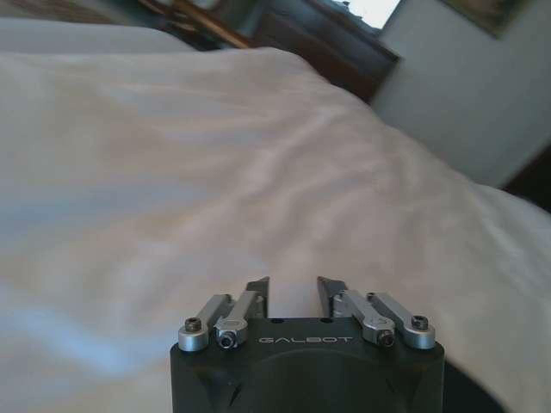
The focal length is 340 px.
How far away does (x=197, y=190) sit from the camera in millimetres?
340

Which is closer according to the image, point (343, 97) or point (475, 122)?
point (343, 97)

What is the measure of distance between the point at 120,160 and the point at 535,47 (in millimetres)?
3545

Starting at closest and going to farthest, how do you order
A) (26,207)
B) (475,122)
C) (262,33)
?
(26,207), (262,33), (475,122)

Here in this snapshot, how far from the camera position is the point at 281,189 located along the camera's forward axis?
0.432m

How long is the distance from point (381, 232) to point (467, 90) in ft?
10.215

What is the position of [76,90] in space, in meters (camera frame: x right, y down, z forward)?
(-0.193, -0.116, 0.325)

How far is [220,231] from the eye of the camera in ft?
1.002

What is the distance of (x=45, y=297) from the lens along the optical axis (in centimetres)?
19.1

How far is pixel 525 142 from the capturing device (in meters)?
3.041

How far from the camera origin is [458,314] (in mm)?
430

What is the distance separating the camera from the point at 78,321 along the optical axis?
191 mm

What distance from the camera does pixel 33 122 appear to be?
257 millimetres

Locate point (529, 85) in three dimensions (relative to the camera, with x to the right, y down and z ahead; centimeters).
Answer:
(214.3, -106.3, 285.4)

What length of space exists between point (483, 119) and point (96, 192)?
11.542 ft

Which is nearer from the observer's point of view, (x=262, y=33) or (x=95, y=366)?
(x=95, y=366)

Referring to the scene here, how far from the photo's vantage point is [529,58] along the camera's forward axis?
9.107ft

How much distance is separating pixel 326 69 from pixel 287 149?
7.897 feet

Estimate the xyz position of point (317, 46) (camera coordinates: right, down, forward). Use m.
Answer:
(0.316, -1.283, 2.644)

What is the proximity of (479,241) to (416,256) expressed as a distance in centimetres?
34.1

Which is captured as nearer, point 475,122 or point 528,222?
point 528,222

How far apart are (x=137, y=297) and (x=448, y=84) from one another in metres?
3.405

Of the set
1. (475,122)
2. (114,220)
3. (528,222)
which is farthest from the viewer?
(475,122)
